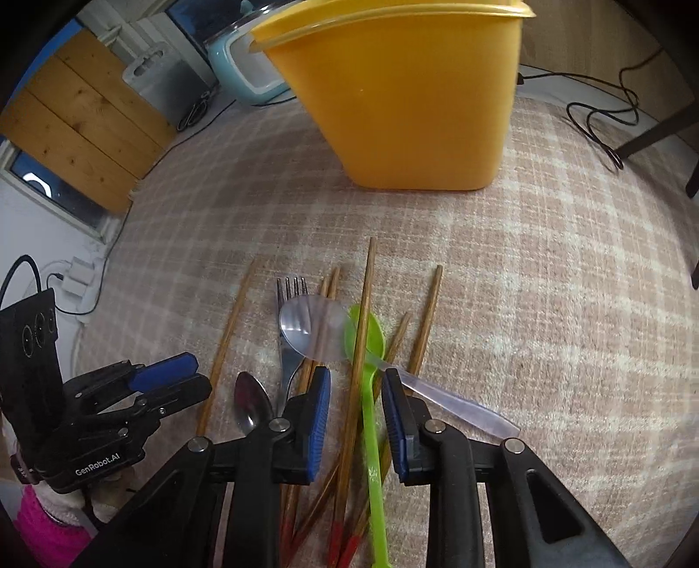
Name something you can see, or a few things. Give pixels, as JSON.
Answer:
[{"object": "clear plastic spoon", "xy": [313, 327]}]

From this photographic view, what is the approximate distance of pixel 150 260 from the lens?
0.271 meters

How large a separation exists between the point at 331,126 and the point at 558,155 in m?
0.191

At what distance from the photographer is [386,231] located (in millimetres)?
178

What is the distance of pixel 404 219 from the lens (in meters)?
0.177

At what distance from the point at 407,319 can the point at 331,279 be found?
58 mm

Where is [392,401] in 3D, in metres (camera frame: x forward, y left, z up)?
(0.095, -0.015, -0.037)

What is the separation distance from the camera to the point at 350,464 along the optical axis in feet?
0.450

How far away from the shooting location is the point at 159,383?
156 mm

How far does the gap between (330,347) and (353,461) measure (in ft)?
0.232

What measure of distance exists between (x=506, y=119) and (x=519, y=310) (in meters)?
0.113

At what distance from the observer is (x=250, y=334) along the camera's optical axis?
0.613 feet

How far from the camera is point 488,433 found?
122mm

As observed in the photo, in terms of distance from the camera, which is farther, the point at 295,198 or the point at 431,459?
the point at 295,198

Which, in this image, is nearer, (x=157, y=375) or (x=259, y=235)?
(x=157, y=375)

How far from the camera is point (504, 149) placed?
170mm

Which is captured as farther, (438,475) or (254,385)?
(254,385)

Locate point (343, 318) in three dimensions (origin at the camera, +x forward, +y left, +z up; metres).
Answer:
(0.164, 0.005, -0.009)
